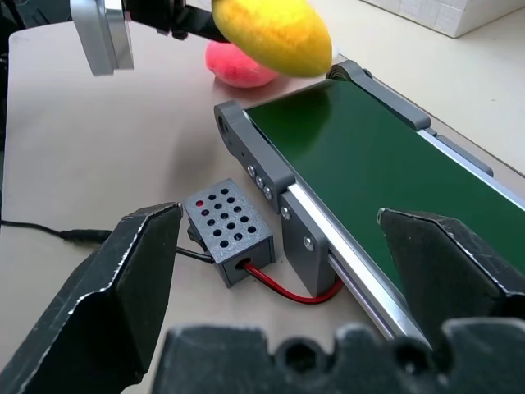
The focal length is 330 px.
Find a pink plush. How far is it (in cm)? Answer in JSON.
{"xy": [238, 63], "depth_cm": 32.9}
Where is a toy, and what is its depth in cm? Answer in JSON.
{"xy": [273, 32], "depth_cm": 21.0}
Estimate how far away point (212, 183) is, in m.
0.286
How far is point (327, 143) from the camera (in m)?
0.210
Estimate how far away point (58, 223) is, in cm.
27.2
